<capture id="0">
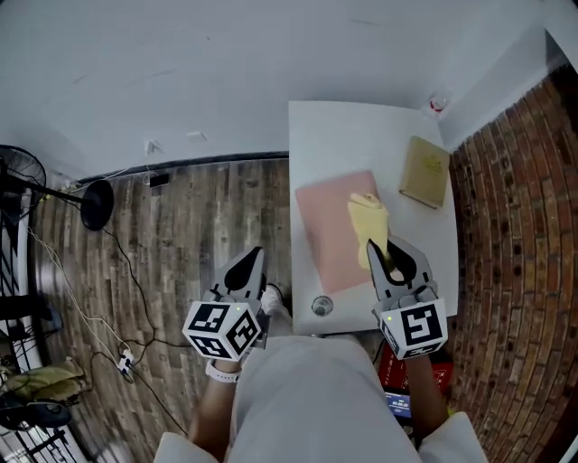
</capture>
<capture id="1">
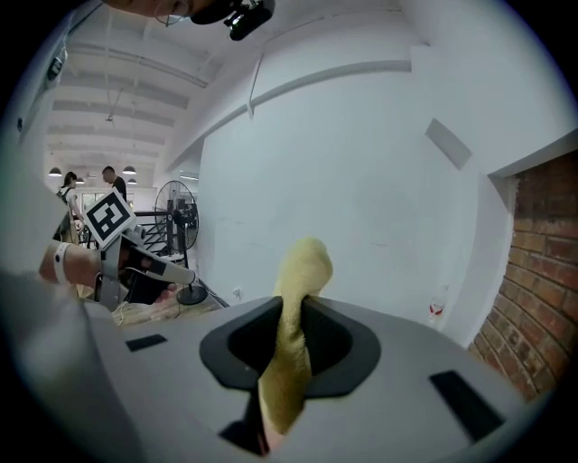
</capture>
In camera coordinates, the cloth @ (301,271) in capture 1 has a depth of 0.108 metres.
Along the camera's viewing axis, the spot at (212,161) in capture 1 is 1.396 metres out.
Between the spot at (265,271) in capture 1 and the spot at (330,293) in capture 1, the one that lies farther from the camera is the spot at (265,271) in capture 1.
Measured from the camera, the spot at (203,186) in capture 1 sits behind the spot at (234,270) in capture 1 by 0.292 metres.
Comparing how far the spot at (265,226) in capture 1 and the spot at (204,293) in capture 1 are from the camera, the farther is the spot at (204,293) in capture 1.
